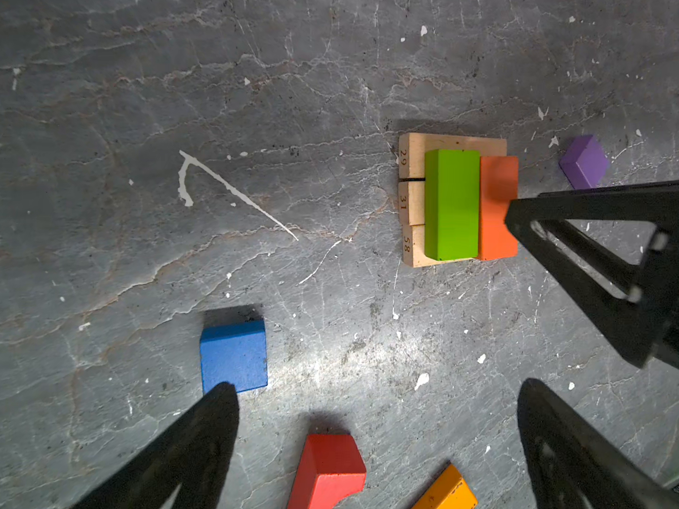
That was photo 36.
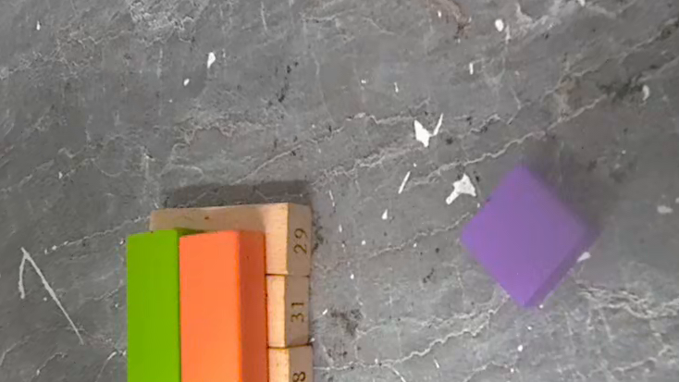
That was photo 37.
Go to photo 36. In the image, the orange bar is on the right.
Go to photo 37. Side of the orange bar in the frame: left.
